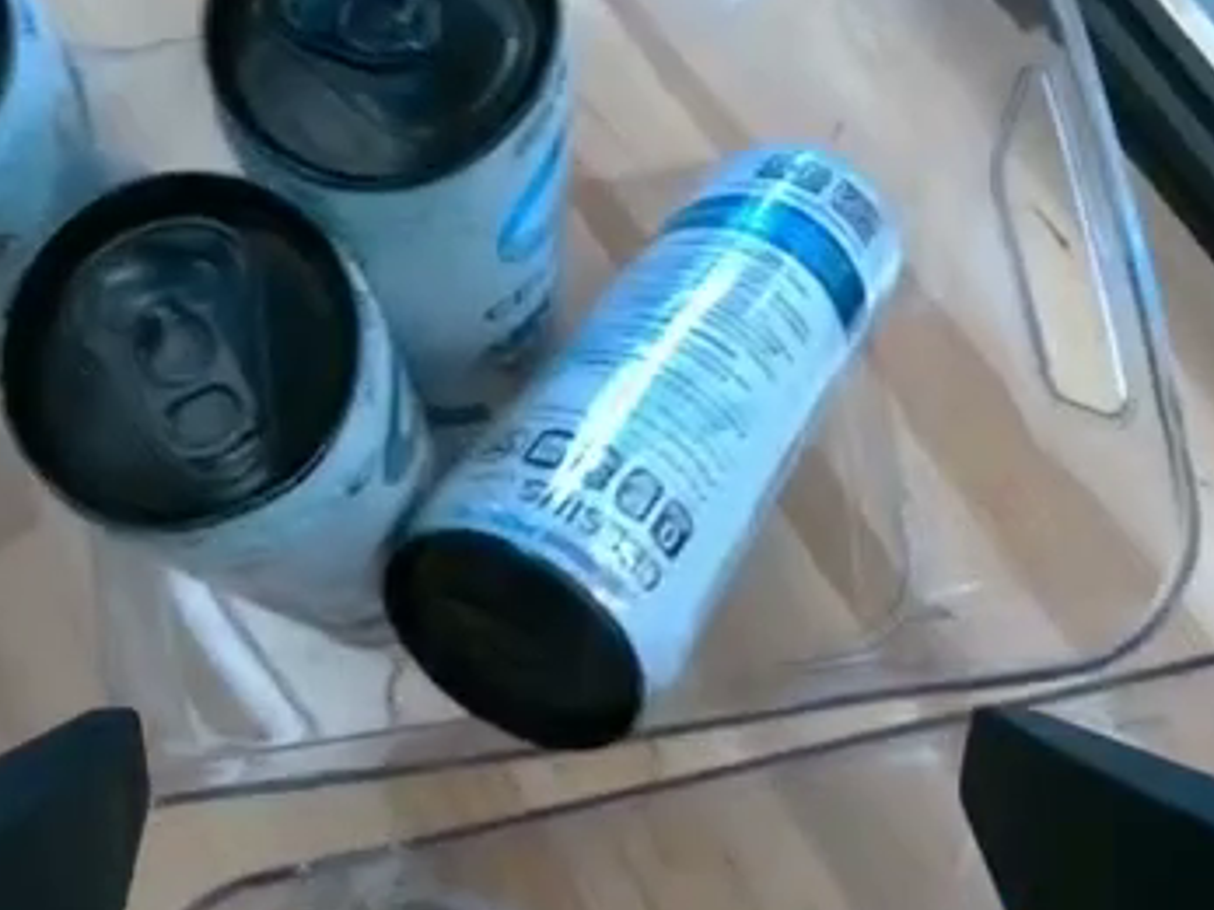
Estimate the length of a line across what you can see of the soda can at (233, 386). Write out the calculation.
Physical span ≈ 5.4 cm
Edges: (159, 558), (307, 218)
Span in the image = sqrt((307 - 159)^2 + (558 - 218)^2) = 371 px
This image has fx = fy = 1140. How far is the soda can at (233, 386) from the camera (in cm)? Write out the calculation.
Distance = focal length * physical span / span in the image = 1140 * 5.4 / 371 = 16.6 cm
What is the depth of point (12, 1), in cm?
17.3
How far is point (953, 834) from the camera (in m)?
0.295
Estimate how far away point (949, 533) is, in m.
0.307
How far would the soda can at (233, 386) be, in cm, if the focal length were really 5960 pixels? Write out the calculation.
Distance = focal length * physical span / span in the image = 5960 * 5.4 / 371 = 86.7 cm
